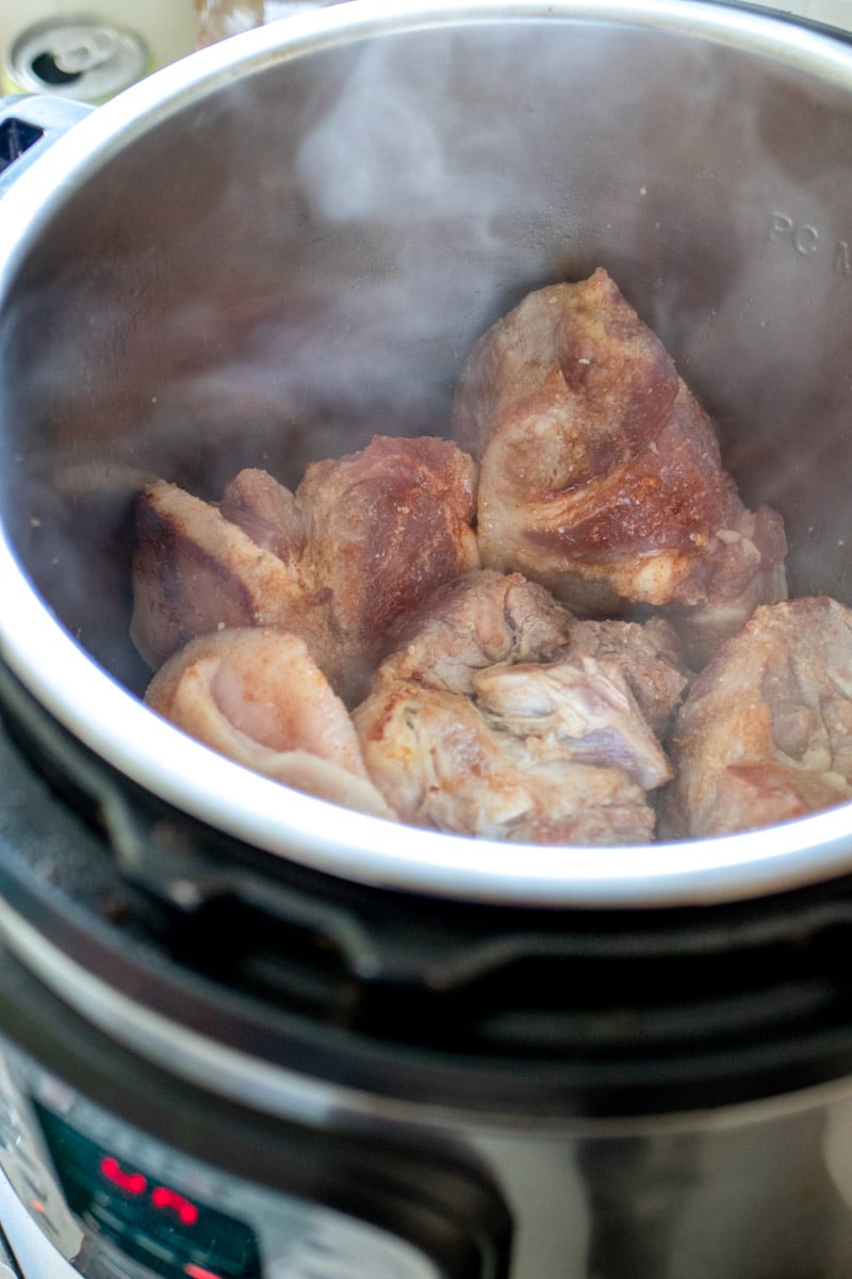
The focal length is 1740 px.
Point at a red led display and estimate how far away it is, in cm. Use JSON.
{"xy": [156, 1194], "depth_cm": 35.4}
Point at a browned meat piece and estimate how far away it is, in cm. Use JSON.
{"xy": [607, 469], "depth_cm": 49.4}
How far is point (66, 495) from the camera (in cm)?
43.4
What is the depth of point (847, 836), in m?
0.314
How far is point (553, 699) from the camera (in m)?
0.429
